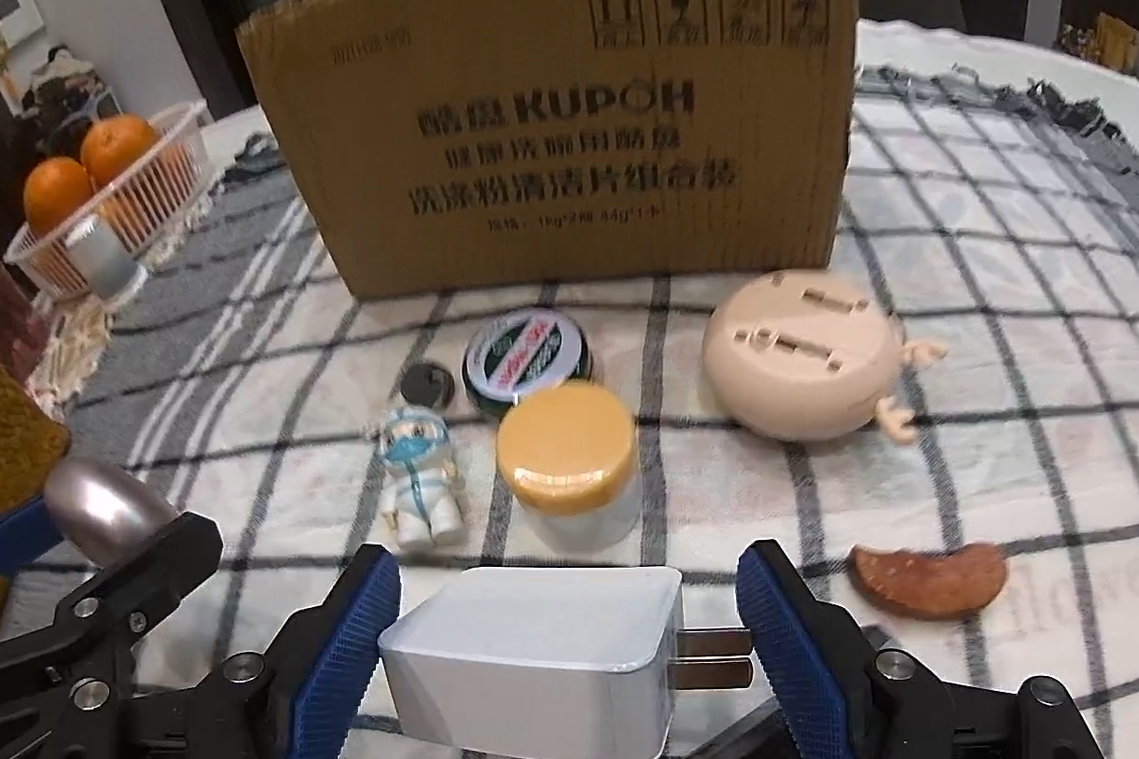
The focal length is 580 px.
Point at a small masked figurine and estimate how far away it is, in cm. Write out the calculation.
Pixel: (419, 508)
Edges: (416, 405), (422, 548)
Size in pixels = √((422 - 416)² + (548 - 405)²) = 143 px
Physical size ≈ 4.9 cm
Depth = focal length · physical size / size in pixels = 580 · 4.9 / 143 = 19.9 cm
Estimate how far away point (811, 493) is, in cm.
17.7
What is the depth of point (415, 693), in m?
0.09
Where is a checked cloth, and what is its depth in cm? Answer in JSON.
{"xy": [1010, 264], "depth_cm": 22.4}
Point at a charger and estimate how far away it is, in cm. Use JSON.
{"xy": [559, 664], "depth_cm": 8.7}
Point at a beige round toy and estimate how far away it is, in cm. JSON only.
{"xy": [802, 357], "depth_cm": 16.9}
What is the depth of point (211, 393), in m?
0.26
